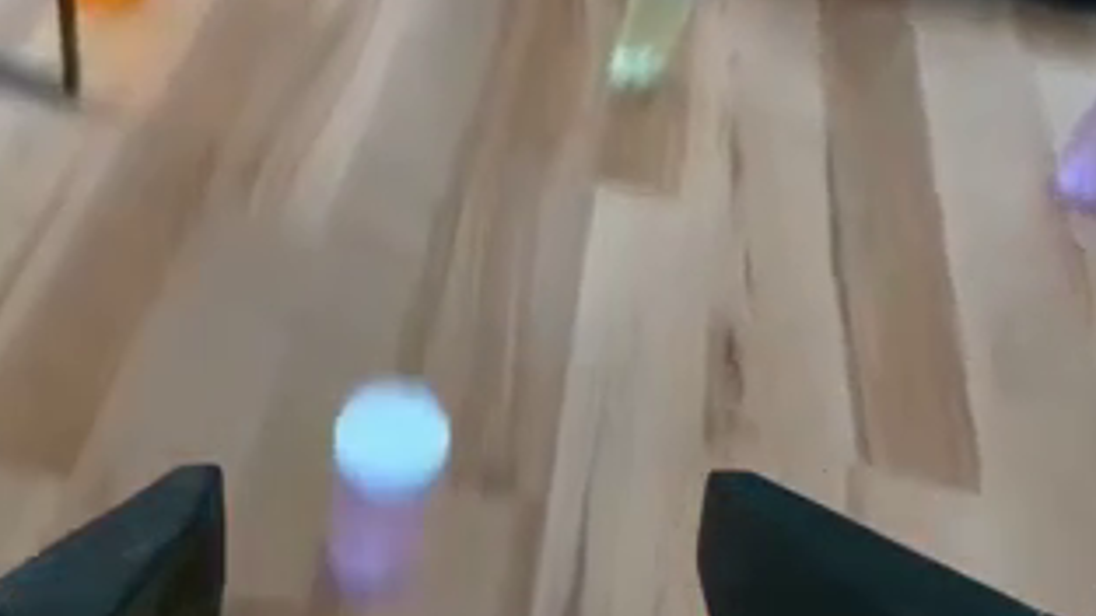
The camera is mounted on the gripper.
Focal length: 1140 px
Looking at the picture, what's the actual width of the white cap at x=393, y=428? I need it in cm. 2.7 cm
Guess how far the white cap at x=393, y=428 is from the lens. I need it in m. 0.262 m
